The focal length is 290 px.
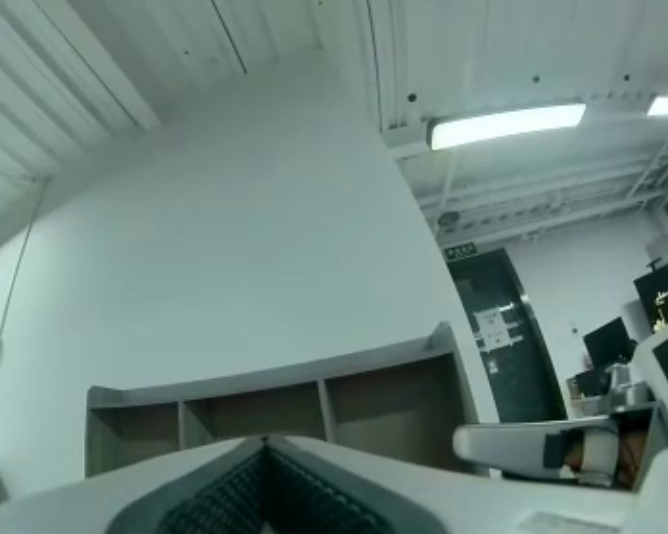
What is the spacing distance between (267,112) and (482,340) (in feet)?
10.574

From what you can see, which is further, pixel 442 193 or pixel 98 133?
pixel 442 193

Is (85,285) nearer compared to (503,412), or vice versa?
(85,285)

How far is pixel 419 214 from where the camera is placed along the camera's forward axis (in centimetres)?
84.0

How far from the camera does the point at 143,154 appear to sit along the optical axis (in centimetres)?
121.3

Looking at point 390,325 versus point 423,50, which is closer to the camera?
point 390,325

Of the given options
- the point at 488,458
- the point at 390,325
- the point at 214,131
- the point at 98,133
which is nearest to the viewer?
the point at 488,458

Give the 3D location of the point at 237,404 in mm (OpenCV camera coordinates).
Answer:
(-221, 330, 616)

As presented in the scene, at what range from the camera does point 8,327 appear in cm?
82.5

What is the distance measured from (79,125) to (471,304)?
4.042 meters

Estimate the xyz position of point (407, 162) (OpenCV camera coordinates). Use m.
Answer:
(0.607, -0.834, 2.355)

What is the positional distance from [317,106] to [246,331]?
3.125ft

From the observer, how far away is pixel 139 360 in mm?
709

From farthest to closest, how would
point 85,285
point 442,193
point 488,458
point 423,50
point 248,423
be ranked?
1. point 442,193
2. point 423,50
3. point 85,285
4. point 248,423
5. point 488,458

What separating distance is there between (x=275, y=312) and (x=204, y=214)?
0.475 meters

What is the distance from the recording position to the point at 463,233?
11.733 feet

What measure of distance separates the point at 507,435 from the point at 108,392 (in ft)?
2.800

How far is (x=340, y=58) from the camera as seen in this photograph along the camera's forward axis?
152.1 cm

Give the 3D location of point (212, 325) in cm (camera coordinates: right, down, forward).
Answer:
(-33.4, 16.2, 74.2)

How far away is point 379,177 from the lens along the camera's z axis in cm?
92.1

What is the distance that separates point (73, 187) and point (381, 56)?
194.3cm

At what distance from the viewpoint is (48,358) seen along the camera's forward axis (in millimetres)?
732

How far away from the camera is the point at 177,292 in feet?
2.644
